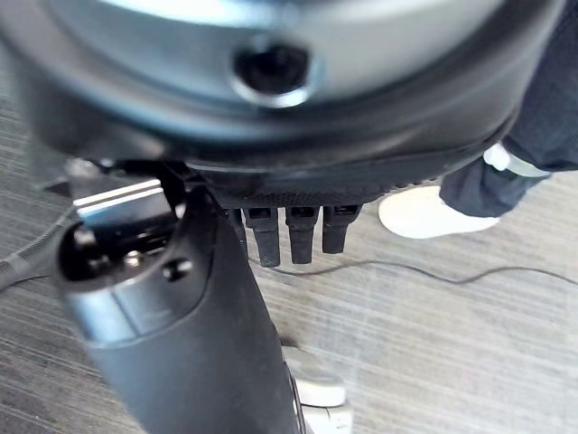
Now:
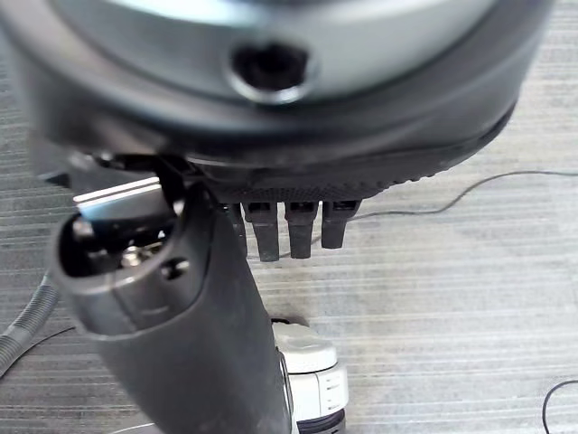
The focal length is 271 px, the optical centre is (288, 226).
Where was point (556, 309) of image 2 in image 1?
[542, 416]
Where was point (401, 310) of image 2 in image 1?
[394, 367]
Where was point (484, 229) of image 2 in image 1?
[496, 314]
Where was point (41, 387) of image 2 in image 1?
[17, 323]
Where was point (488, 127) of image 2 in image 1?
on the gripper
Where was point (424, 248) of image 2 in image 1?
[434, 313]
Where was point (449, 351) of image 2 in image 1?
[428, 424]
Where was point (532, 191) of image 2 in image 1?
[550, 293]
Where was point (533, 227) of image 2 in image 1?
[542, 328]
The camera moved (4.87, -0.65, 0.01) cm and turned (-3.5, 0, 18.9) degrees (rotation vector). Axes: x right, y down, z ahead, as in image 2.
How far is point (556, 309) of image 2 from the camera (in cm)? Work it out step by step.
Same point in image 1: (542, 416)
Lens distortion: too large to triangulate
Estimated depth ≈ 50.6 cm
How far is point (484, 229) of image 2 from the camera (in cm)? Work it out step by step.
Same point in image 1: (496, 314)
Lens distortion: small
With the camera's turn undone = (496, 314) rotated by (3.5, 0, -18.9) degrees = (508, 226)
Disparity in x = 508 - 484 = 24 px
Pixels from centre = 508 - 288 = 220 px
Depth = (focal length × move right - pixels from centre × move ahead) / disparity = (271 × 4.87 - 220 × 0.01) / 24 = (1319.77 - 2.2) / 24 = 1317.57 / 24 = 54.9 cm
